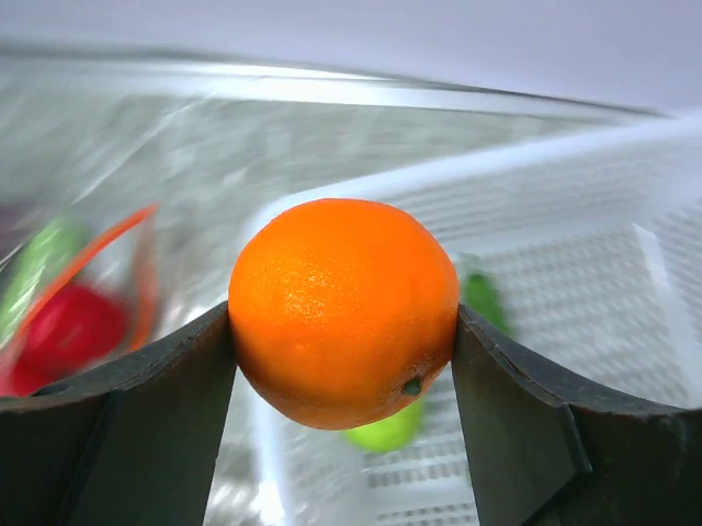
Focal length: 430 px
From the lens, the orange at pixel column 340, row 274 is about 0.12 m away.
